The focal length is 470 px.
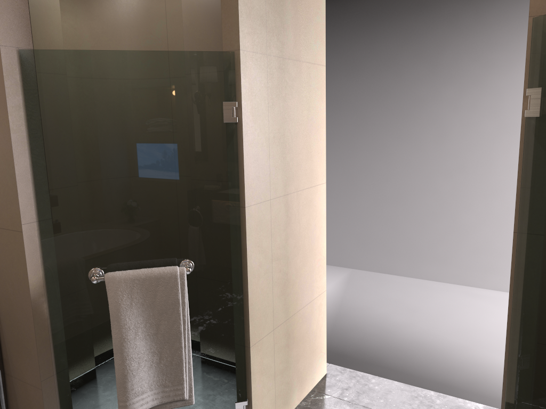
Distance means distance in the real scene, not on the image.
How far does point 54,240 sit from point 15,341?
227 cm

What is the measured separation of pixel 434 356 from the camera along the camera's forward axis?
304 cm

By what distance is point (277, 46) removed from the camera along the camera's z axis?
6.90 feet

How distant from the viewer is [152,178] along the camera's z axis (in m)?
5.13

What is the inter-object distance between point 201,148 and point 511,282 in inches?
164

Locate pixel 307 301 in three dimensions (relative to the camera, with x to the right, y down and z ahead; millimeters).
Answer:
(189, 525, 2563)

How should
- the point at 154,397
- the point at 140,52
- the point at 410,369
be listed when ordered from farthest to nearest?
1. the point at 140,52
2. the point at 410,369
3. the point at 154,397

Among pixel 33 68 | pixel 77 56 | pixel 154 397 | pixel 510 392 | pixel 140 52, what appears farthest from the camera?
pixel 140 52

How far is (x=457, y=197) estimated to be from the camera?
4.17m

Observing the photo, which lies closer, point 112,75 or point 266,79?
point 266,79

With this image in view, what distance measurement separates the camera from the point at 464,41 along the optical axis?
3.94 metres

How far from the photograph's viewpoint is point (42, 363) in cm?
186

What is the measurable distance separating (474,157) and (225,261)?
2703 mm

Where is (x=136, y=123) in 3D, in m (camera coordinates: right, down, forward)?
(-1.48, -0.88, 5.13)

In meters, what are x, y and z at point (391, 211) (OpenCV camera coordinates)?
(1.13, 0.07, 4.50)

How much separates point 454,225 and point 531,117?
1.13 m

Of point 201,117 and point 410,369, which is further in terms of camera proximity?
point 201,117

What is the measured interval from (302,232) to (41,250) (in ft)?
4.00

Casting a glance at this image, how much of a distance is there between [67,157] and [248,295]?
129 inches

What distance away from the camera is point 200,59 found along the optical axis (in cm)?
530

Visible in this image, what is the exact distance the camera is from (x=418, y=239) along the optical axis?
4.42 metres

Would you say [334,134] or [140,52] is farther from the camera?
[140,52]

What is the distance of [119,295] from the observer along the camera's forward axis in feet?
5.95
